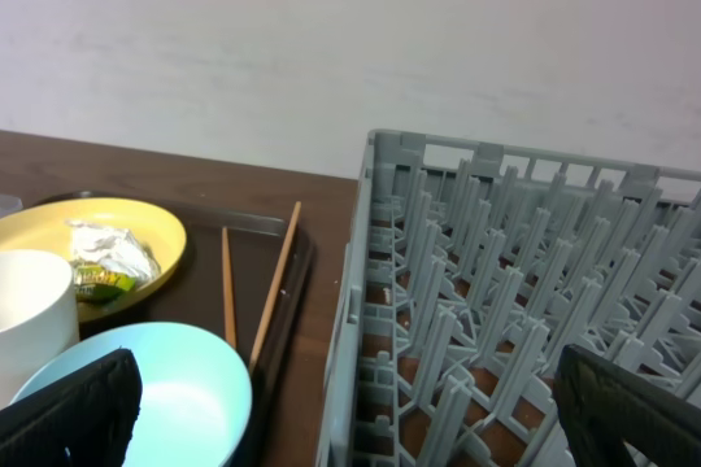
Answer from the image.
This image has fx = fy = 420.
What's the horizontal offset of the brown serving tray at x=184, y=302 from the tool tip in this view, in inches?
5.1in left
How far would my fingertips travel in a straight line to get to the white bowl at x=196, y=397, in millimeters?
approximately 203mm
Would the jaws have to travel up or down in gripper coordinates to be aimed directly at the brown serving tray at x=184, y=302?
down
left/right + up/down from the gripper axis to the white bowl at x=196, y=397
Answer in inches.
3.5in left, 5.2in down
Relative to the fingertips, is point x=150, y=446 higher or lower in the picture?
lower
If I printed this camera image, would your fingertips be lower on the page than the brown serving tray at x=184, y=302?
yep
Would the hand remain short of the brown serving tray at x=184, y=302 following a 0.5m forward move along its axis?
nope
